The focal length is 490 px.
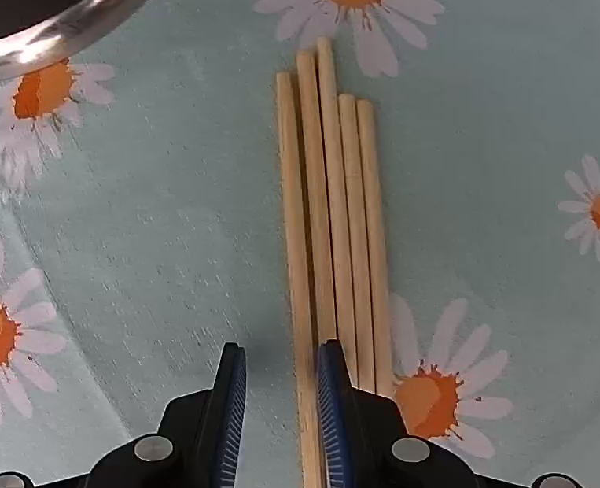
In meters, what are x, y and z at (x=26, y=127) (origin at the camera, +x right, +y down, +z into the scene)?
(-0.081, -0.034, 0.125)

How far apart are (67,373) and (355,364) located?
0.083m

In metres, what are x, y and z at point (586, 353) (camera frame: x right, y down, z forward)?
(0.100, 0.038, 0.146)

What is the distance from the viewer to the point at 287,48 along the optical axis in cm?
13.4

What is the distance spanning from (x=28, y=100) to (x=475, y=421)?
170 mm

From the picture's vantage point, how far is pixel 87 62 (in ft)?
0.418

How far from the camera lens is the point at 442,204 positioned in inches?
5.49

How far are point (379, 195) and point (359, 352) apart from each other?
0.146 feet

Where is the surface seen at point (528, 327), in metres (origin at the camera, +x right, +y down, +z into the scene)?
(0.074, 0.027, 0.143)

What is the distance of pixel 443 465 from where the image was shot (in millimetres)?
74

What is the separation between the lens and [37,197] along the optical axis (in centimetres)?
12.5

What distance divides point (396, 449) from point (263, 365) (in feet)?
0.198

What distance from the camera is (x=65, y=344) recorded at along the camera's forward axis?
0.413 ft

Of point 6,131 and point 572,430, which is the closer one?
point 6,131

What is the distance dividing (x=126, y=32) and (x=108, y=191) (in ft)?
0.159

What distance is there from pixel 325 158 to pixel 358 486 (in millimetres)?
88

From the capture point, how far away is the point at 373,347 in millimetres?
135

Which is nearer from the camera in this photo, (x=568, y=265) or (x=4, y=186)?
(x=4, y=186)

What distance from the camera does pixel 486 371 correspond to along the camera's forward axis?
5.54 inches

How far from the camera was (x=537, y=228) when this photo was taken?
14.3cm
